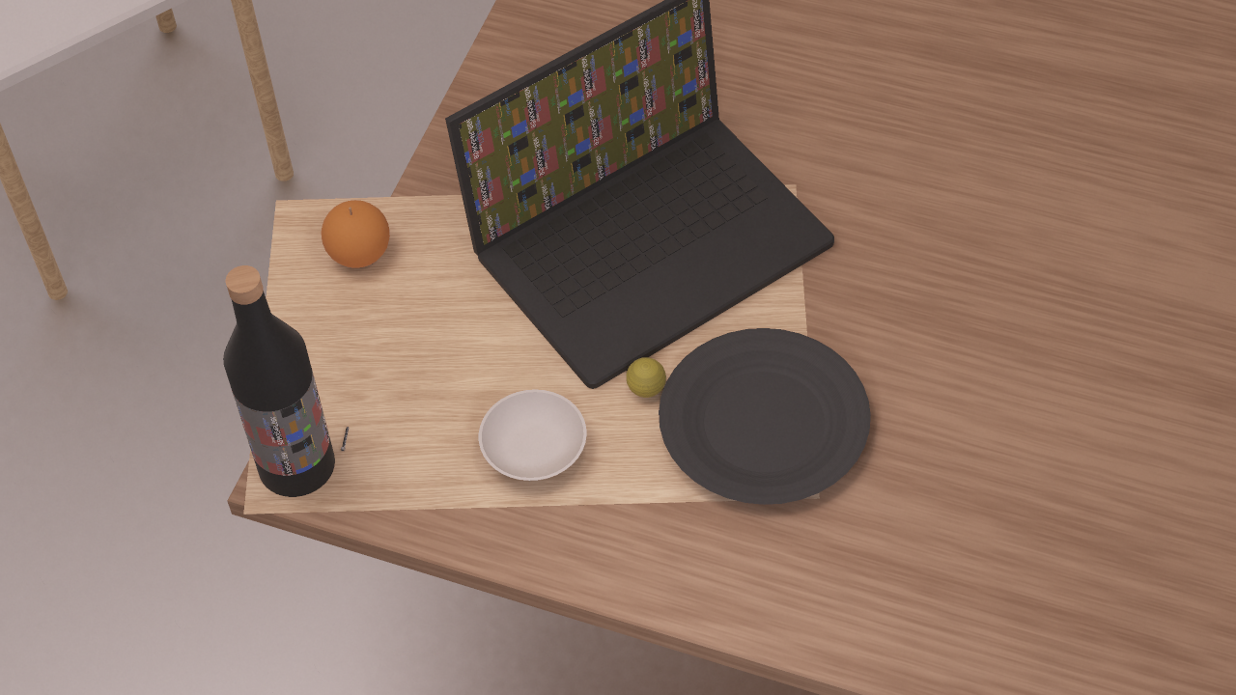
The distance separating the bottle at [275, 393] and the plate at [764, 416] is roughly 1.6 ft.
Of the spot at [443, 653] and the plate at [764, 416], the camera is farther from the spot at [443, 653].
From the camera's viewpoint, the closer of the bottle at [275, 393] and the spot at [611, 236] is the bottle at [275, 393].
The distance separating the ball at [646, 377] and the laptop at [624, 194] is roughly 0.8 ft.
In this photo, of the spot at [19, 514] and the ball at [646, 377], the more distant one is the spot at [19, 514].
